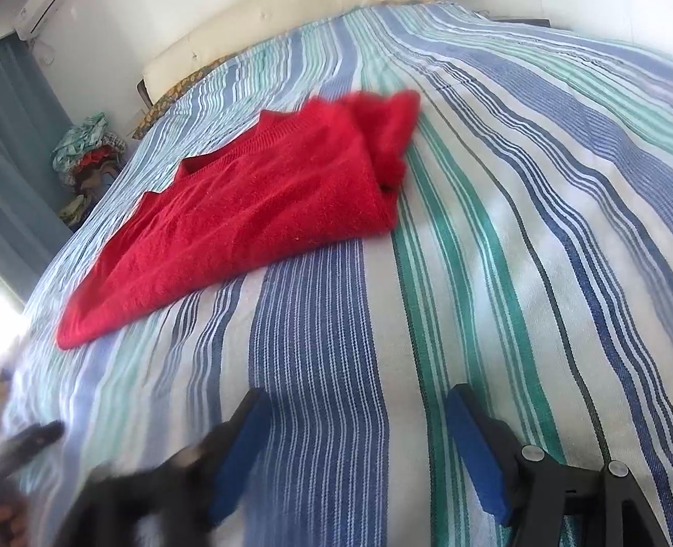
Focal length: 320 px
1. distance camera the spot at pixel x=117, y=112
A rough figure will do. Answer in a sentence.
The spot at pixel x=117, y=112 sits about 163 centimeters away.
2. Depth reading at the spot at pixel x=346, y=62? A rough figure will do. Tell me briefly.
Somewhere near 78 centimeters.
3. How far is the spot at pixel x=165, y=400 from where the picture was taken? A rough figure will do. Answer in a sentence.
I'd say 12 centimeters.
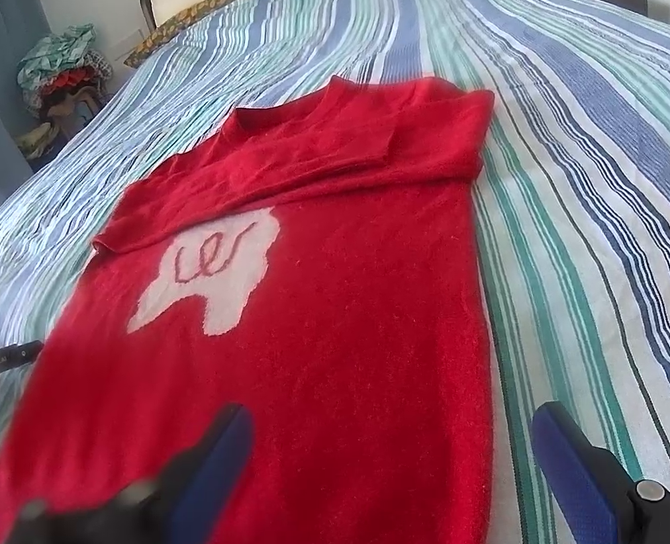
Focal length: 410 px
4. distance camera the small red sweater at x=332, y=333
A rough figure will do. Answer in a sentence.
The small red sweater at x=332, y=333 sits about 20 centimeters away.
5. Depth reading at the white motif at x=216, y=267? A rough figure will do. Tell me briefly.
Somewhere near 28 centimeters.
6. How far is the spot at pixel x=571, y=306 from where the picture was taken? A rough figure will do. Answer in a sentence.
I'd say 17 centimeters.
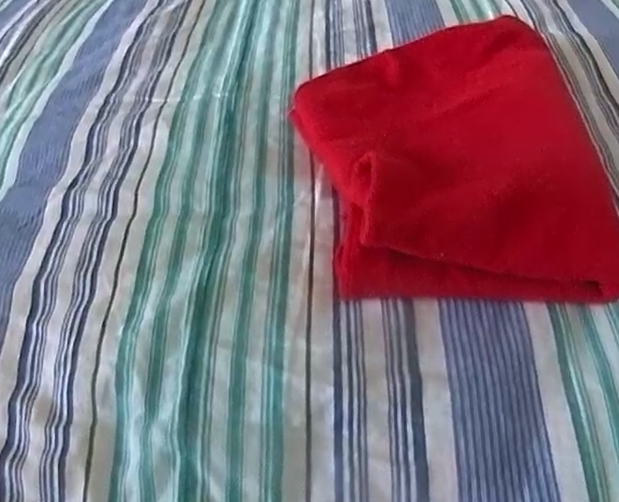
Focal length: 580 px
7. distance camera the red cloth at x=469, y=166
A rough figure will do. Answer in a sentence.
The red cloth at x=469, y=166 sits about 36 centimeters away.
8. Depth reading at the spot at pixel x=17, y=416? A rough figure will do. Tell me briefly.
Somewhere near 29 centimeters.
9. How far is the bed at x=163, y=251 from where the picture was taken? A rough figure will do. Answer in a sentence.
I'd say 36 centimeters.
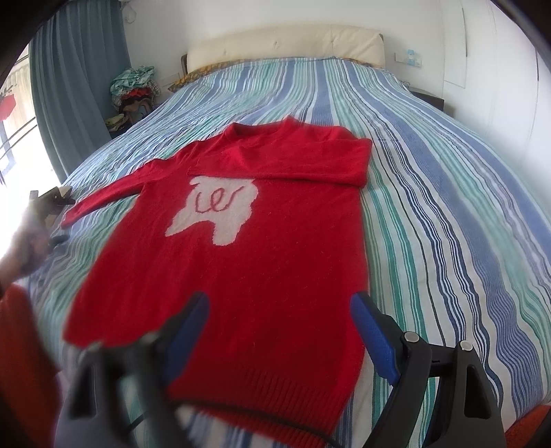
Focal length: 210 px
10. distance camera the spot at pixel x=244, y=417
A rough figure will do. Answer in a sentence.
The spot at pixel x=244, y=417 sits about 11 centimeters away.
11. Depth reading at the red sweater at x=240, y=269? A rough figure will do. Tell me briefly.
Somewhere near 20 centimeters.
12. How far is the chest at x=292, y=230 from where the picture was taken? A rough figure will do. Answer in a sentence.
I'd say 22 centimeters.
